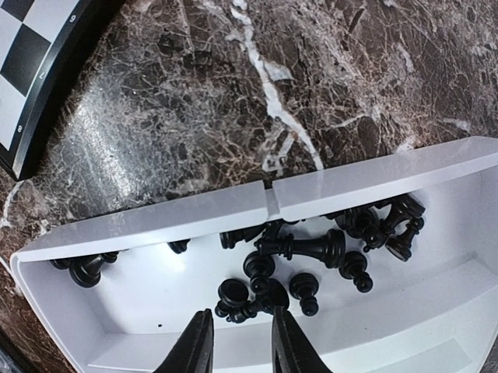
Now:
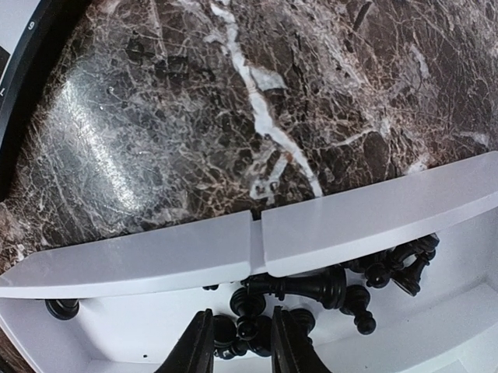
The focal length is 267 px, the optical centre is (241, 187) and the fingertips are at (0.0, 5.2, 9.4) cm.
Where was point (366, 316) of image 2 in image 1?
[364, 276]
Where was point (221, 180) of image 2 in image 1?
[238, 155]
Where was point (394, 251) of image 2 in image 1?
[387, 218]
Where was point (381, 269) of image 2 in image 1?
[375, 229]
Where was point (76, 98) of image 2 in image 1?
[111, 84]
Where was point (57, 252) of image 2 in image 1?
[82, 223]
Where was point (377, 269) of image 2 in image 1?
[372, 229]
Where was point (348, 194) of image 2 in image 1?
[345, 167]
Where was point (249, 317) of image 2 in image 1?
[261, 274]
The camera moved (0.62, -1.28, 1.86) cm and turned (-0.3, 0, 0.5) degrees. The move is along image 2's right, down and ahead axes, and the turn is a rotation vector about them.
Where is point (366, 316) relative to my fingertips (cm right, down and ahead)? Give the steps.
Same point in image 1: (364, 276)
Lens distortion: too large to triangulate
Estimated depth ≈ 9.3 cm
Right of the camera ≈ 5.2 cm
Down from the camera ≈ 5.4 cm
Offset = (right, down, depth) - fingertips = (5.2, 5.4, 9.3) - (0.0, 5.2, 9.4) = (5.2, 0.2, -0.1) cm
Between the fingers? no
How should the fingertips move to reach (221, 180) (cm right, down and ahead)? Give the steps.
Same point in image 1: (238, 155)
Lens distortion: small
Without the rotation = (238, 155) rotated by (0.3, 0, -0.5) degrees = (238, 154)
Parallax in y = 154 - 180 = -26 px
Pixels from centre = 154 - 187 = -33 px
Depth = (focal length · move down - pixels from centre · move ahead) / parallax = (267 · (-1.28) - (-33) · 1.86) / (-26) = (-341.76 - (-61.38)) / (-26) = -280.38 / (-26) = 10.8 cm
Right of the camera = (x - centre x) · depth / focal length = (221 - 241) · 10.8 / 267 = -0.8 cm
Down from the camera = (y - centre y) · depth / focal length = (180 - 187) · 10.8 / 267 = -0.3 cm
Offset = (right, down, depth) - fingertips = (-0.8, -0.3, 10.8) - (0.0, 5.2, 9.4) = (-0.8, -5.5, 1.4) cm
Between the fingers? no
